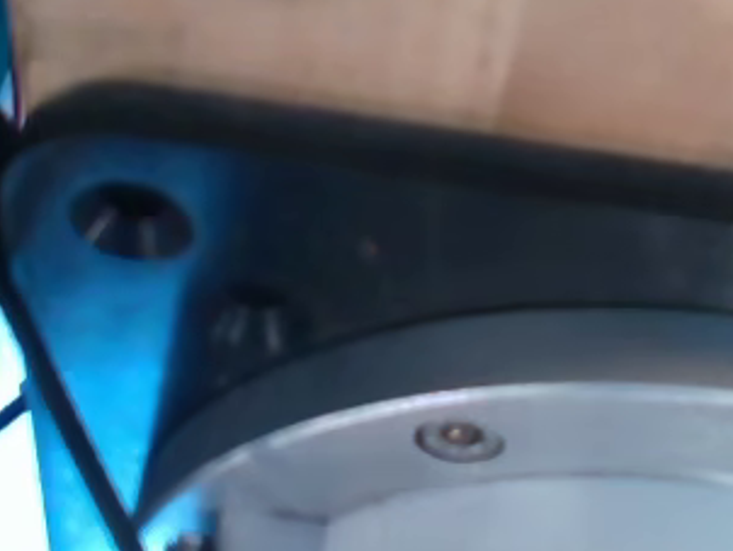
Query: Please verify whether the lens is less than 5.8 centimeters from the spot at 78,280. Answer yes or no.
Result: No.
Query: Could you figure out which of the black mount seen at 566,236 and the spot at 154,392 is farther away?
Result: I'd go with the spot at 154,392.
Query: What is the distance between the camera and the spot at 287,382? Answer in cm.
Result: 14.5 centimeters or so.
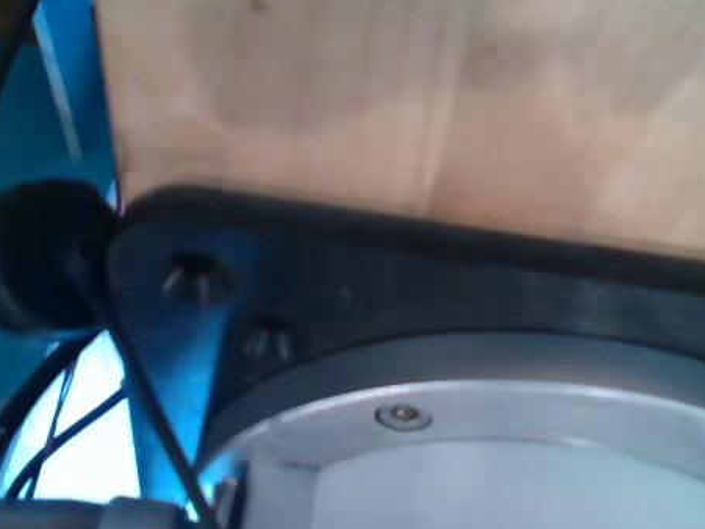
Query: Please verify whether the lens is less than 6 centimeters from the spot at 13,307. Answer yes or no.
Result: No.
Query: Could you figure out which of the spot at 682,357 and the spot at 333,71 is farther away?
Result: I'd go with the spot at 682,357.
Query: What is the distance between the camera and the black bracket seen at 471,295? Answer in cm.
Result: 12.7 centimeters or so.
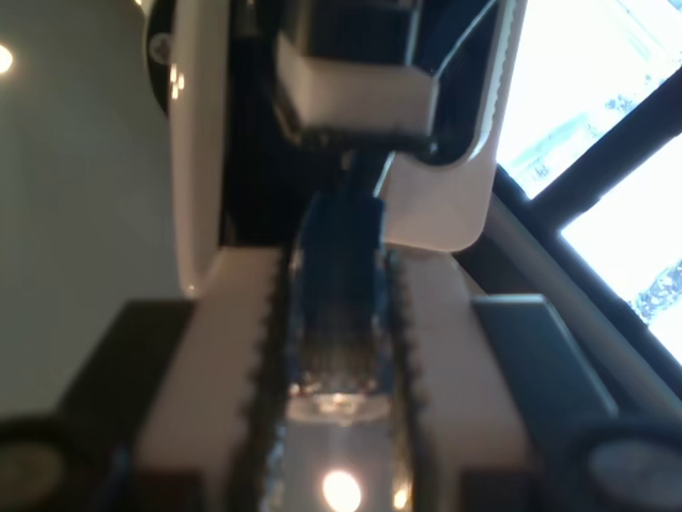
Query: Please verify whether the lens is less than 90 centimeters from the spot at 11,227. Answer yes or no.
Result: No.
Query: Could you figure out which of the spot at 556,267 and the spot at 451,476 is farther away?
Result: I'd go with the spot at 556,267.
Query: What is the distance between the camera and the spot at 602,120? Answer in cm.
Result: 250.7 centimeters or so.
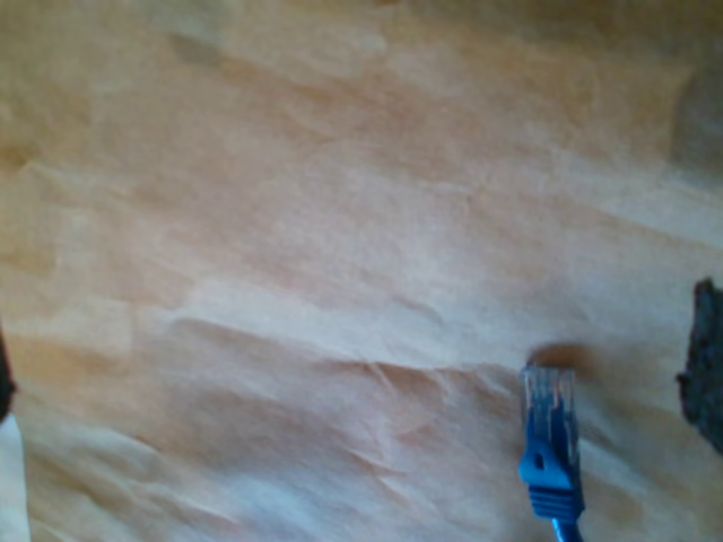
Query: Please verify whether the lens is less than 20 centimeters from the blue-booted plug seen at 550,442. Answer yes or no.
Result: Yes.
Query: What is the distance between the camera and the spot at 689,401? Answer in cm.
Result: 13.1 centimeters or so.
